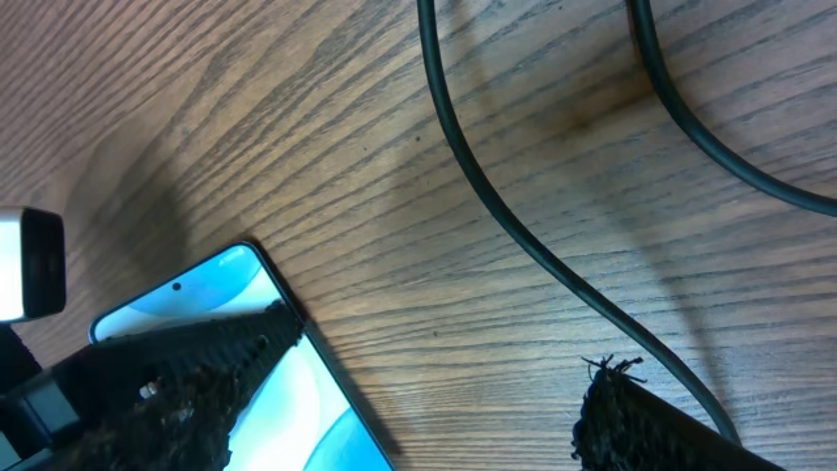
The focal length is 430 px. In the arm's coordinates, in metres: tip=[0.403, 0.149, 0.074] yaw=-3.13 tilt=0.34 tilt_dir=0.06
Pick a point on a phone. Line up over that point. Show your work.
Phone: pixel (301, 431)
Spot straight below the gripper: (485, 239)
Error right in the image ~ -0.085 m
Error up in the image ~ -0.118 m
Image right, in the arm's axes = (cos(yaw), sin(yaw)) = (cos(-3.13), sin(-3.13)) = (-1.000, -0.012)
Image up, in the arm's axes = (-sin(yaw), cos(yaw)) = (0.012, -1.000)
Move = error right * image right + error up * image up = -0.085 * (-1.000, -0.012) + (-0.118) * (0.012, -1.000) = (0.084, 0.119) m
Goal = tip + move = (0.403, 0.149) + (0.084, 0.119) = (0.487, 0.268) m
Length of the move = sqrt(0.084**2 + 0.119**2) = 0.146 m
Lined up to begin with (within 0.02 m)? 0.146 >= 0.02, so no
